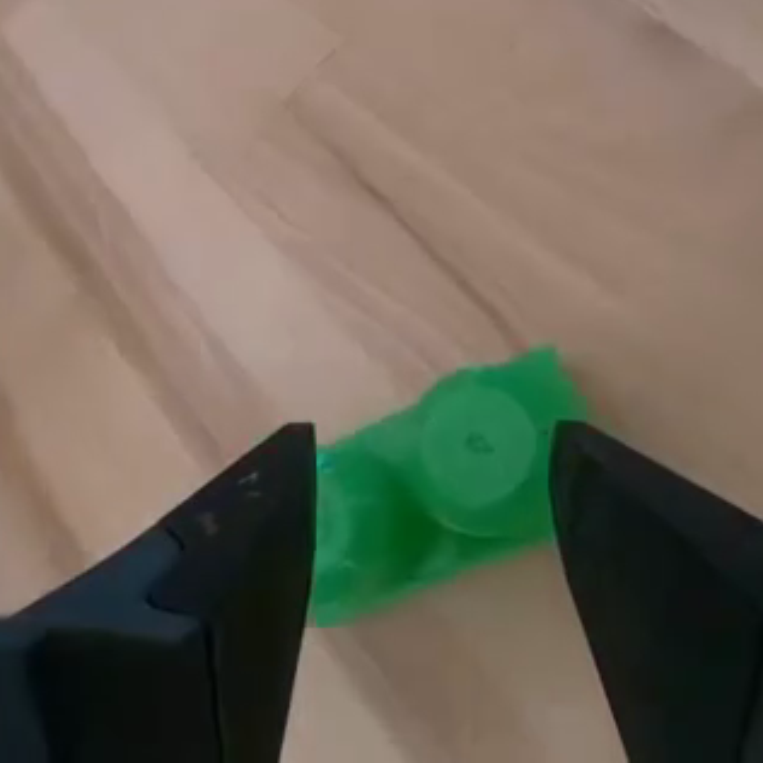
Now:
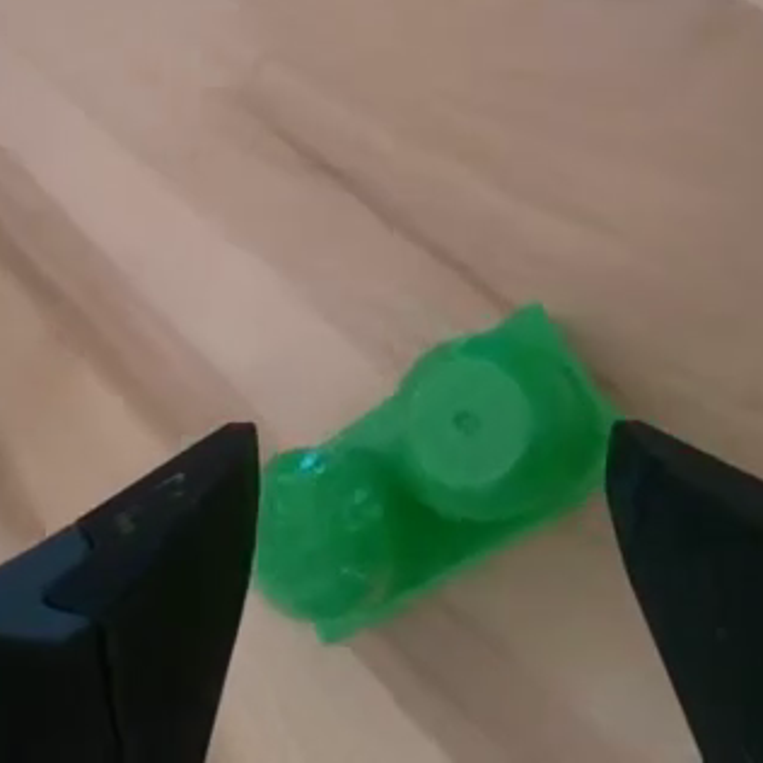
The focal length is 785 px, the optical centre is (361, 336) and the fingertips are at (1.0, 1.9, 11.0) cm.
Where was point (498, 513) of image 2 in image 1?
[492, 530]
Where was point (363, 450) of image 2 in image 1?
[374, 455]
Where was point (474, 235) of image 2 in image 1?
[498, 271]
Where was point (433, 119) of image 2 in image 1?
[476, 158]
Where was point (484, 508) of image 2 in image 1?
[480, 524]
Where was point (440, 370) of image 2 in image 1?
[458, 394]
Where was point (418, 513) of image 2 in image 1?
[418, 519]
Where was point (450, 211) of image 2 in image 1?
[480, 245]
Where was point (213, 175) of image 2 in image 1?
[259, 175]
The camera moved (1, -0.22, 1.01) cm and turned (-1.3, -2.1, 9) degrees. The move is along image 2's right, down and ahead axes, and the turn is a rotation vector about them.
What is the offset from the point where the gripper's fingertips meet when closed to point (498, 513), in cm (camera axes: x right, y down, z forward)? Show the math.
Same point in image 1: (492, 530)
Lens distortion: small
Corrected for the turn = (492, 530) rotated by (1.3, 2.1, -9) degrees = (548, 488)
Parallax in x = 548 − 498 = 50 px
Pixels from centre = 548 − 361 = 187 px
Depth = (focal length × move right − pixels from centre × move ahead) ÷ parallax = (785 × 1 − 187 × 1.01) ÷ 50 = (785 − 188.87) ÷ 50 = 596.13 ÷ 50 = 11.9 cm
Right of the camera = (x − centre x) × depth ÷ focal length = (498 − 361) × 11.9 ÷ 785 = 2.1 cm
Down from the camera = (y − centre y) × depth ÷ focal length = (513 − 336) × 11.9 ÷ 785 = 2.7 cm
Offset = (right, down, depth) − fingertips = (2.1, 2.7, 11.9) − (1.0, 1.9, 11.0) = (1.1, 0.8, 0.9) cm
If I closed now, would that point be between the fingertips? maybe
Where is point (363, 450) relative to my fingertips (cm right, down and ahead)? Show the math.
Same point in image 1: (374, 455)
Lens distortion: small
Corrected for the turn = (374, 455) rotated by (1.3, 2.1, -9) degrees = (420, 431)
Parallax in x = 420 − 363 = 57 px
Pixels from centre = 420 − 361 = 59 px
Depth = (focal length × move right − pixels from centre × move ahead) ÷ parallax = (785 × 1 − 59 × 1.01) ÷ 57 = (785 − 59.59) ÷ 57 = 725.41 ÷ 57 = 12.7 cm
Right of the camera = (x − centre x) × depth ÷ focal length = (363 − 361) × 12.7 ÷ 785 = 0.0 cm
Down from the camera = (y − centre y) × depth ÷ focal length = (450 − 336) × 12.7 ÷ 785 = 1.8 cm
Offset = (right, down, depth) − fingertips = (0.0, 1.8, 12.7) − (1.0, 1.9, 11.0) = (-1.0, -0.1, 1.7) cm
If I closed now, would that point be between the fingertips? no
